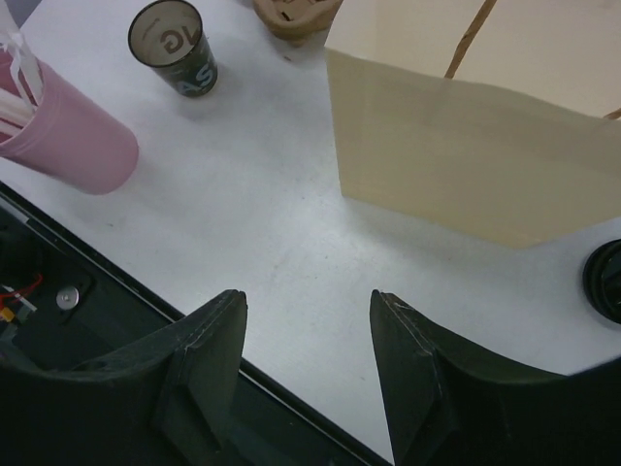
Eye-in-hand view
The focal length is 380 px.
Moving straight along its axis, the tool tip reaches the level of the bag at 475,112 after 10 cm.
